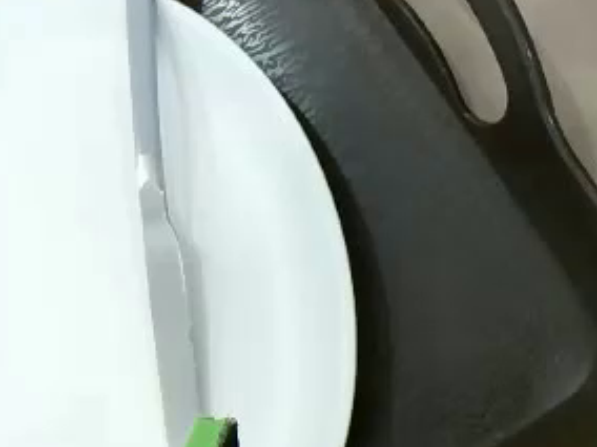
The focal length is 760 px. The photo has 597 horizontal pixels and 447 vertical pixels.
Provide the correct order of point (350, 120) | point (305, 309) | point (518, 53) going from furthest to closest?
point (350, 120) > point (305, 309) > point (518, 53)

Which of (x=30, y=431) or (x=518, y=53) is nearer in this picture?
(x=518, y=53)

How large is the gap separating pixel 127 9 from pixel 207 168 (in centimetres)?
6.3

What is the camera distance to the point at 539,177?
0.712 ft

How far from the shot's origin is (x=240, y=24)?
27.0cm

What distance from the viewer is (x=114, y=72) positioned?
0.852 feet

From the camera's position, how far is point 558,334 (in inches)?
8.65

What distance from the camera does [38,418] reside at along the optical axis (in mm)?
266

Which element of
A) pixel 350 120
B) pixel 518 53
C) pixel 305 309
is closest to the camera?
pixel 518 53

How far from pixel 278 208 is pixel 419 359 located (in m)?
0.06

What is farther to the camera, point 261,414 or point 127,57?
point 127,57

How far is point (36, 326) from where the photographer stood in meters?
0.27

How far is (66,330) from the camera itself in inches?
10.39

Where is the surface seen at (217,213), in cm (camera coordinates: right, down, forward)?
(-2.6, -0.3, 24.3)

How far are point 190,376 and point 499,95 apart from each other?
13.7 cm

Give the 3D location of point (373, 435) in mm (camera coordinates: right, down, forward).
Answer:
(22, 68, 237)

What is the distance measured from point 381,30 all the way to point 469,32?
30 mm

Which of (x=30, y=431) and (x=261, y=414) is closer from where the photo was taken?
(x=261, y=414)

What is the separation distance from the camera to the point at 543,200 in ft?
0.72

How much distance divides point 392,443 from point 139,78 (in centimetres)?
14.5

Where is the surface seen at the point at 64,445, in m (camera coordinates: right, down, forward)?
(-0.087, 0.079, 0.262)

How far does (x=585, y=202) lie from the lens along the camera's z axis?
204 mm

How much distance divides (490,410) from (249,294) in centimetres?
8.3
